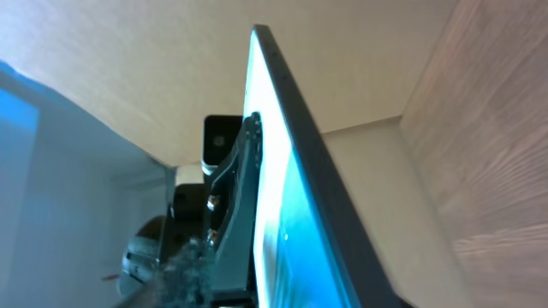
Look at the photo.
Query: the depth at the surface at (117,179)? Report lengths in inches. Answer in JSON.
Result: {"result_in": 101.9}
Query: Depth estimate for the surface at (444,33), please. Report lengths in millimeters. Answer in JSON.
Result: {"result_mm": 549}
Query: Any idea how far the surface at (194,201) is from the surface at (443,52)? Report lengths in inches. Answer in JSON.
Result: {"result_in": 24.2}
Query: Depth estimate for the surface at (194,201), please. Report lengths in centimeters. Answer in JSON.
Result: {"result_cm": 17.0}
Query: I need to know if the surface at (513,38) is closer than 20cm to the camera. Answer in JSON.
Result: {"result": false}
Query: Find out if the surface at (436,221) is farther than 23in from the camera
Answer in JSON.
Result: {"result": true}
